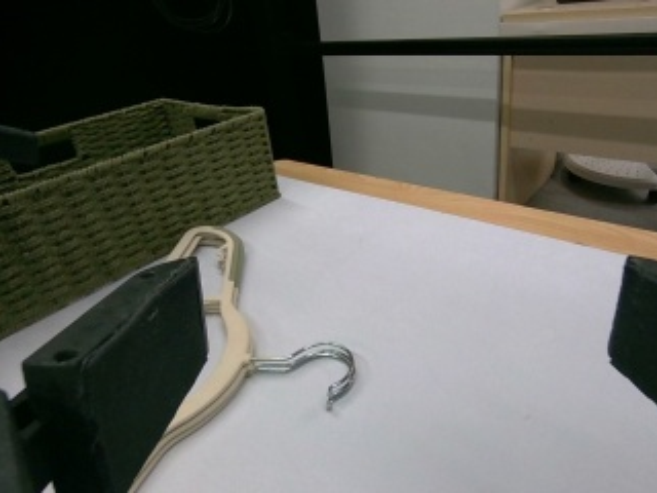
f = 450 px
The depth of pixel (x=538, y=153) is 68.8 in.
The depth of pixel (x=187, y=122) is 27.5 in.
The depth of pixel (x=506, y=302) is 14.3 in.
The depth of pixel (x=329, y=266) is 18.0 in.
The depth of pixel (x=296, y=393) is 12.6 in.
